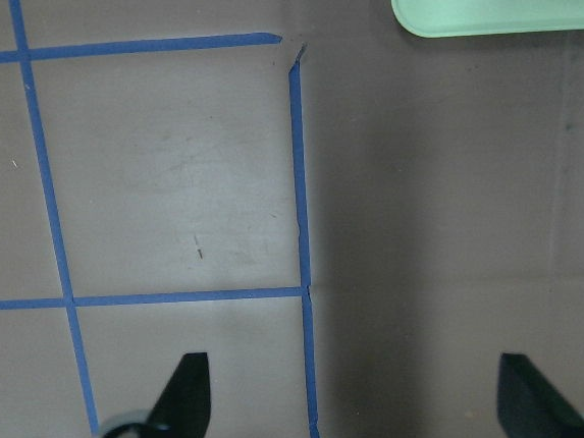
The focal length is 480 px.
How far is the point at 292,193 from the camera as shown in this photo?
1.487ft

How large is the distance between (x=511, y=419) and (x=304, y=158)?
34.2cm

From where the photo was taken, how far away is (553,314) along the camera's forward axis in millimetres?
472

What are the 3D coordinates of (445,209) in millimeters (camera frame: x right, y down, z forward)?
(147, -9, 450)

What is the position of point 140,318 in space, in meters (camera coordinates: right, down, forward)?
(-0.156, 0.102, 0.497)

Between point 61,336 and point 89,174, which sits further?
point 61,336

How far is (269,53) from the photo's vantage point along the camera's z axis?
42.1 centimetres

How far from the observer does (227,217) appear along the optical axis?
18.22 inches

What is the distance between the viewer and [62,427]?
53.8 centimetres

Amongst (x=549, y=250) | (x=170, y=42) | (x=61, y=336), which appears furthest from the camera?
(x=61, y=336)

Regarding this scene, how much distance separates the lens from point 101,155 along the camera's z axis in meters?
0.45

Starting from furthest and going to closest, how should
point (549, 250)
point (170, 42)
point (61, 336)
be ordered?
point (61, 336)
point (549, 250)
point (170, 42)

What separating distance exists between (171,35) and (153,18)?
0.02 m

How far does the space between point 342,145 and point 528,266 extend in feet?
0.72

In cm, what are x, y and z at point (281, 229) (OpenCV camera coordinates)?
(-1.0, 1.0, 46.3)

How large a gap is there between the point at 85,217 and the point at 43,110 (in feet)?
0.35

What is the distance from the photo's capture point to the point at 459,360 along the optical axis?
0.49m

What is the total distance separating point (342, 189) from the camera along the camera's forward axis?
0.45 m

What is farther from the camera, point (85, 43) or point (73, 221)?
point (73, 221)

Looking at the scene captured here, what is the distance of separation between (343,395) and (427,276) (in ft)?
0.52

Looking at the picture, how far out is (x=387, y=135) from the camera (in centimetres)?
43.5

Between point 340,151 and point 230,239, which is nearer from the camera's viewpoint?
point 340,151

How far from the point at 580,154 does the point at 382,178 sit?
0.18m
